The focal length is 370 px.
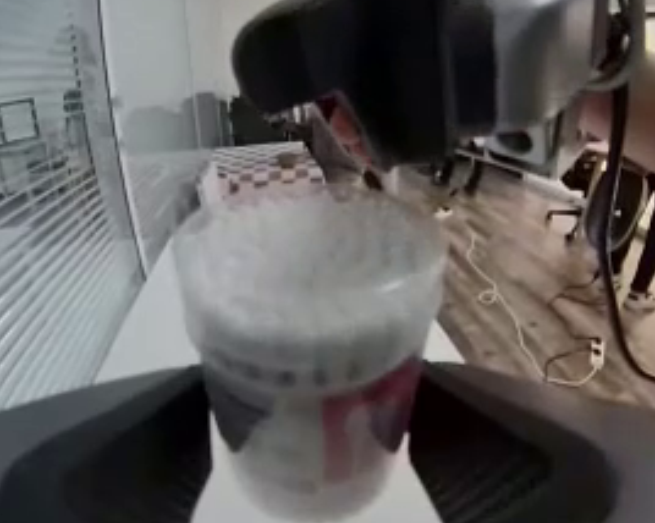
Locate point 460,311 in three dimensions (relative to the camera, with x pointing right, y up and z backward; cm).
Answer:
(66.7, -26.2, -184.2)

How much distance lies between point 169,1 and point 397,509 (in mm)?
1602

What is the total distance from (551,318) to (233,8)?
148.41 inches

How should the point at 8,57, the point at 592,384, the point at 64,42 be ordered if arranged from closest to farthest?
the point at 8,57 → the point at 64,42 → the point at 592,384

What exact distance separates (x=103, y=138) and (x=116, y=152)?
0.193 ft

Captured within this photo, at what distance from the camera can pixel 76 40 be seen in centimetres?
49.0

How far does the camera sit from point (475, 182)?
3.467 meters

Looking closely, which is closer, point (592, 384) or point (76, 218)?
point (76, 218)

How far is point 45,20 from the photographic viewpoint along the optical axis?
0.388 metres

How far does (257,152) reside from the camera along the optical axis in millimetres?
1957

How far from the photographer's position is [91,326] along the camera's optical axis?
0.560 m

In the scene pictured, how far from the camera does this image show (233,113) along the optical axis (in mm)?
3050

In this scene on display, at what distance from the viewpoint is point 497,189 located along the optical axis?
3.591 m

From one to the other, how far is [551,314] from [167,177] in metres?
1.865

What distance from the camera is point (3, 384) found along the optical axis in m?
0.338

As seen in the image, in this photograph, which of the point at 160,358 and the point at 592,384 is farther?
the point at 592,384

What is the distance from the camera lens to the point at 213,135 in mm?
2301

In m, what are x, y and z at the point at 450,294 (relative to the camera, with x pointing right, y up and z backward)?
(0.665, -0.188, -1.986)

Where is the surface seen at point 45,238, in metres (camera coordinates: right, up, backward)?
(-0.400, 0.019, -0.443)

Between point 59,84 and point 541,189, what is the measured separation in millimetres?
4073

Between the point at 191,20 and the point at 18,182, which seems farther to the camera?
the point at 191,20

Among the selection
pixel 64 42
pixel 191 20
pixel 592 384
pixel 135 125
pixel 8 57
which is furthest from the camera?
pixel 191 20

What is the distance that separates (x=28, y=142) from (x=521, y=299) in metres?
2.127
